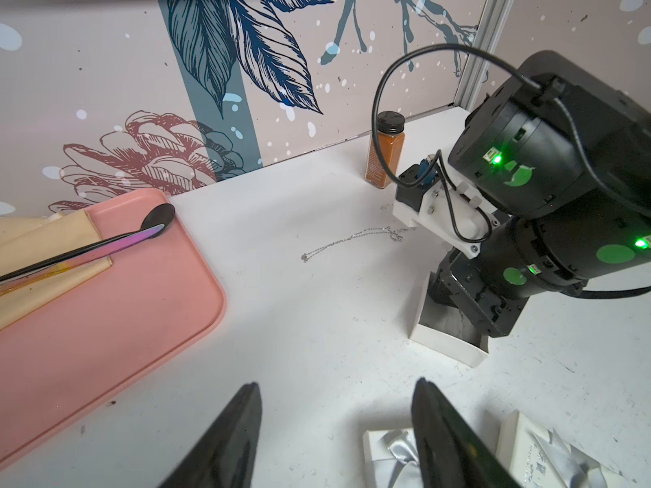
Checking: how far is pixel (451, 411) from my camera right now? Don't use digits.
three inches
Tell me which of pixel (227, 281) and pixel (410, 37) sits nearer to the lens.
pixel (227, 281)
What's the z-distance of pixel (427, 114) from the camera? Don't use digits.
twenty-seven inches
Tell me the distance from the viewpoint to pixel (228, 354). Don't use digits.
eleven inches
How far apart are pixel (451, 411) and pixel (227, 281) in real space, point to point? Don't use digits.
twelve inches
Length of the straight line joining pixel (207, 184) and pixel (235, 410)? Don't use digits.
nineteen inches
